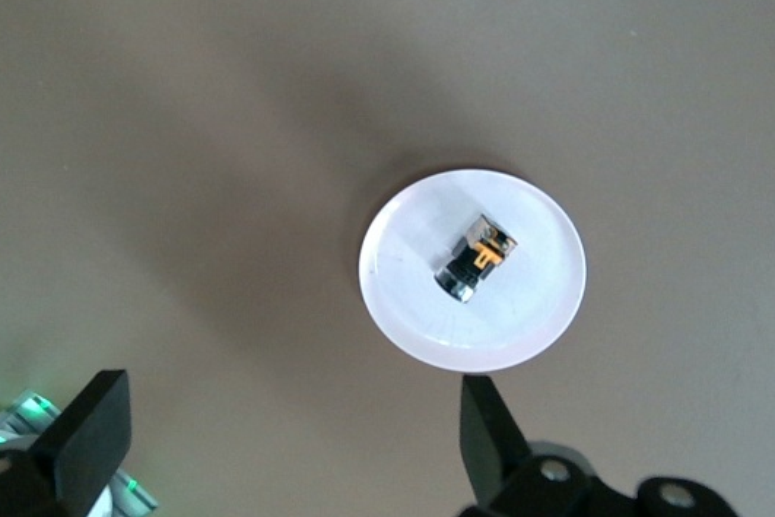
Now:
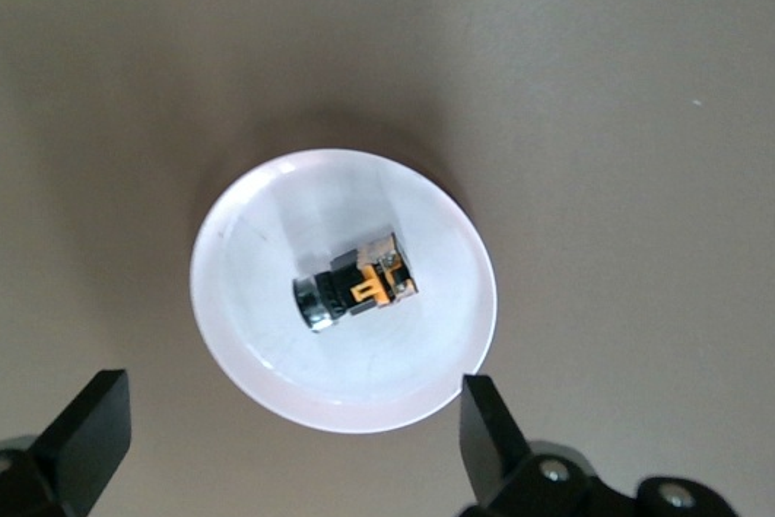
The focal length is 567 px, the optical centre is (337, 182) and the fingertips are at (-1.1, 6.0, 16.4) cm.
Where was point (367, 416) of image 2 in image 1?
[529, 344]
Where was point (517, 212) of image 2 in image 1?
[555, 159]
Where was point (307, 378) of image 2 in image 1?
[476, 339]
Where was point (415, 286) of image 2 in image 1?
[514, 241]
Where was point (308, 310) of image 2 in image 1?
[454, 290]
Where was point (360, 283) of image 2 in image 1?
[477, 256]
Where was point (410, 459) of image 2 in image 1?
[576, 361]
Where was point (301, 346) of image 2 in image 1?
[461, 319]
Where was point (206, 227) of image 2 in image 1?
[361, 271]
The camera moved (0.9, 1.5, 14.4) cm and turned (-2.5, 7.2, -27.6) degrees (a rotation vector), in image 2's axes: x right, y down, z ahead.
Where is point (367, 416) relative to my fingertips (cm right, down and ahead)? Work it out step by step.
Same point in image 1: (529, 344)
Lens distortion: small
Without the rotation = (529, 344) rotated by (2.5, -7.2, 27.6) degrees = (367, 366)
Disparity in y = 366 − 416 = -50 px
Pixels from centre = 366 − 182 = 184 px
Depth = (focal length × move down − pixels from centre × move ahead) / disparity = (567 × 1.5 − 184 × 14.4) / (-50) = (850.5 − 2649.6) / (-50) = -1799.1 / (-50) = 36.0 cm
Right of the camera = (x − centre x) × depth / focal length = (367 − 337) × 36.0 / 567 = 1.9 cm
Down from the camera = (y − centre y) × depth / focal length = (416 − 182) × 36.0 / 567 = 14.9 cm
From the fingertips = (right, down, depth) − fingertips = (1.9, 14.9, 36.0) − (-1.1, 6.0, 16.4) = (3.0, 8.9, 19.6) cm
Between the fingers? no
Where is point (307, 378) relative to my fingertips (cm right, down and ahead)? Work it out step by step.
Same point in image 1: (476, 339)
Lens distortion: small
Without the rotation = (476, 339) rotated by (2.5, -7.2, 27.6) degrees = (324, 340)
Disparity in y = 340 − 378 = -38 px
Pixels from centre = 340 − 182 = 158 px
Depth = (focal length × move down − pixels from centre × move ahead) / disparity = (567 × 1.5 − 158 × 14.4) / (-38) = (850.5 − 2275.2) / (-38) = -1424.7 / (-38) = 37.5 cm
Right of the camera = (x − centre x) × depth / focal length = (307 − 337) × 37.5 / 567 = -2.0 cm
Down from the camera = (y − centre y) × depth / focal length = (378 − 182) × 37.5 / 567 = 13.0 cm
From the fingertips = (right, down, depth) − fingertips = (-2.0, 13.0, 37.5) − (-1.1, 6.0, 16.4) = (-0.9, 7.0, 21.1) cm
Between the fingers? no
